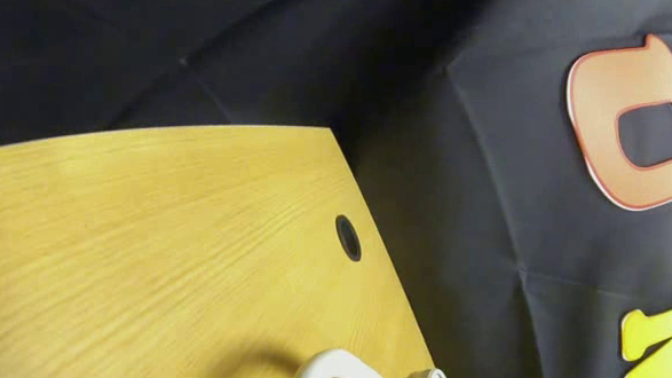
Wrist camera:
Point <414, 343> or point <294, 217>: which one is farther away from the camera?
Point <414, 343> sits farther back.

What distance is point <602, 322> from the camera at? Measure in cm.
Depth: 41.7 cm.

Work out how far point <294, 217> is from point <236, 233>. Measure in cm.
Roughly 7.9 cm in a straight line.

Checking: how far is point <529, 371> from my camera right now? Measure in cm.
It's roughly 46.4 cm from the lens.

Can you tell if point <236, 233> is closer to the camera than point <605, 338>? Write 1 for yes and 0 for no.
1

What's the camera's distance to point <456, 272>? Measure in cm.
The camera is 46.7 cm from point <456, 272>.

